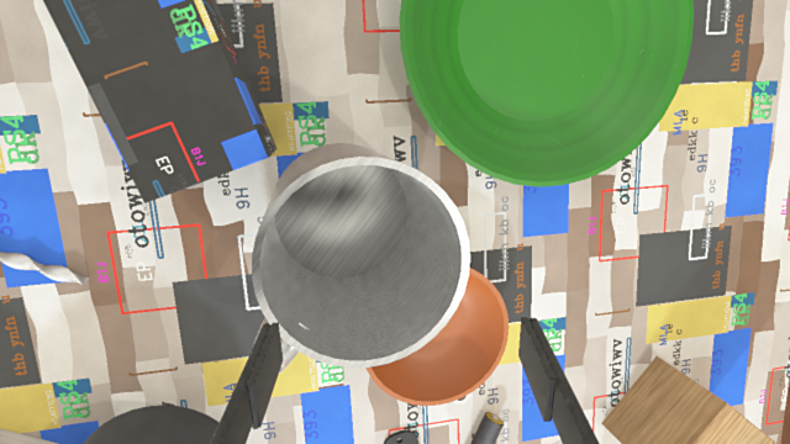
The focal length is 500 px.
The block at (677,412) lies ahead of the gripper tips, along the gripper axis, by 5.0 inches.
The forward offset of the box at (166,88) from the gripper's fingertips along the approach axis is 3.3 inches.
Aligning the claw with the box at (166,88) in the gripper's own frame takes 3.8 inches to the left and 2.6 inches up.
The approach depth from the fingertips to the bowl at (452,352) is about 5.7 inches.
As shown by the wrist cam, the gripper reaches the bowl at (452,352) in aim by moving down.
To aim the arm at the block at (677,412), jog it 7.2 inches to the right and 5.7 inches down.
